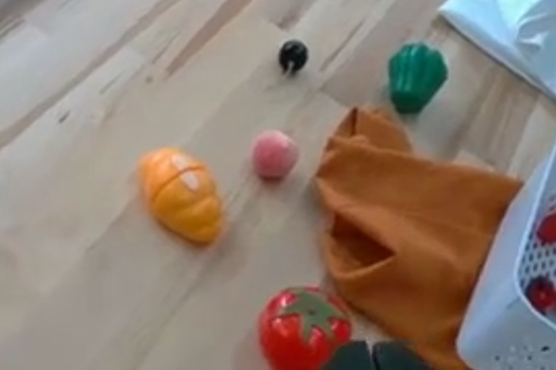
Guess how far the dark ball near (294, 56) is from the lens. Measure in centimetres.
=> about 53.9 cm
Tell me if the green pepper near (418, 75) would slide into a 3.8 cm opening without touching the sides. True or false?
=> false
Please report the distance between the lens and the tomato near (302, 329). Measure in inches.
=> about 14.8 in
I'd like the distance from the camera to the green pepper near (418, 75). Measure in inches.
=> about 21.4 in
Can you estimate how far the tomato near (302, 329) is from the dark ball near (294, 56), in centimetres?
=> about 26.1 cm
